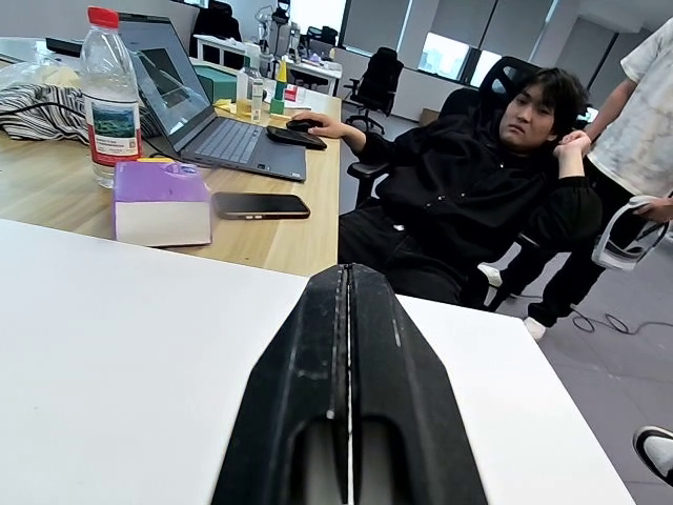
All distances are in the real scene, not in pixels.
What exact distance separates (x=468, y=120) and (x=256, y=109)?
26.72 inches

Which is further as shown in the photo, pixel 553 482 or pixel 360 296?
pixel 553 482

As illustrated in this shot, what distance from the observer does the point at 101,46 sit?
390 mm

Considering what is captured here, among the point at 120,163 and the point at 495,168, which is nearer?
the point at 120,163

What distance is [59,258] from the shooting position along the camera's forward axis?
1.030 ft

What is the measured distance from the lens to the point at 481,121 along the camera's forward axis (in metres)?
1.038

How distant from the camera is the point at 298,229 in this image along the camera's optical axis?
0.511m

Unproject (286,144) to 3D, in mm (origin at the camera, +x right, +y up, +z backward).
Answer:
(-155, 309, -849)

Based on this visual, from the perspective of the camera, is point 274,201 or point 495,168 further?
point 495,168

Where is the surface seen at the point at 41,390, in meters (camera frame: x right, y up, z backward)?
(-0.206, -0.088, -0.215)

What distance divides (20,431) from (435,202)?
2.949 ft

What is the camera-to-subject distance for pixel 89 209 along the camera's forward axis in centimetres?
41.8

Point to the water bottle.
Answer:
[110, 100]

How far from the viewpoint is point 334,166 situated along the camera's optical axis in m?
0.827

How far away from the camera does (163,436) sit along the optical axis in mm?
213

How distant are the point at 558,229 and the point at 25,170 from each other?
106.1cm

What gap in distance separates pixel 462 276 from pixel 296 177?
21.94 inches

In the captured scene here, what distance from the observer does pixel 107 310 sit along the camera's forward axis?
0.922 feet
